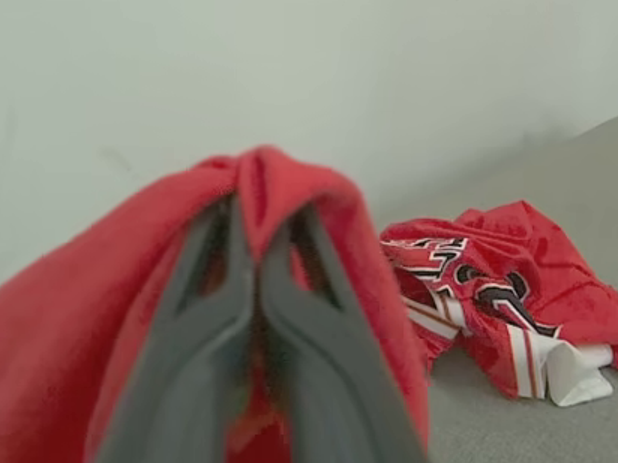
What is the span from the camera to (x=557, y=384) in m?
0.56

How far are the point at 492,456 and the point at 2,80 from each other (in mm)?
450

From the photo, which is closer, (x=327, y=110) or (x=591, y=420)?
(x=591, y=420)

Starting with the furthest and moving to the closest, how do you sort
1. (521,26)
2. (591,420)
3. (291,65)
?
(521,26), (291,65), (591,420)

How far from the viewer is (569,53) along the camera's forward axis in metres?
1.34

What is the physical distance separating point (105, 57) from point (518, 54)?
0.79 meters

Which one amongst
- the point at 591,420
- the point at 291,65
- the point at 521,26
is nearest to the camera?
the point at 591,420

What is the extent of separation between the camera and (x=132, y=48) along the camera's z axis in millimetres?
613

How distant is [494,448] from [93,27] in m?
0.44

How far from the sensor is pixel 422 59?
98.0 centimetres

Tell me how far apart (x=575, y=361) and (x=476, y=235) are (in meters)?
0.11

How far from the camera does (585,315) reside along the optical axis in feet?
1.95

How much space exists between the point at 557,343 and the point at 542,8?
31.75 inches

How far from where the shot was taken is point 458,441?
0.55 m

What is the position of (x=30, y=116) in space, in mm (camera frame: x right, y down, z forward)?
(-224, -92, 562)

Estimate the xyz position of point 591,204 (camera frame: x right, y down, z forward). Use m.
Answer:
(0.316, -0.033, 0.855)

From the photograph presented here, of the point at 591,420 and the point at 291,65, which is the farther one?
the point at 291,65

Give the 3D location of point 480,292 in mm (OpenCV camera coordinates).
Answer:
(126, 44, 566)

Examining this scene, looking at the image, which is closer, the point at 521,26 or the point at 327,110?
the point at 327,110

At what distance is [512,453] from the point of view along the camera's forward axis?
541 millimetres

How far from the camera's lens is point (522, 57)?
1.21 meters

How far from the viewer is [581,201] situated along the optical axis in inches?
33.89

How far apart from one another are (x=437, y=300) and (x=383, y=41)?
43.6 cm
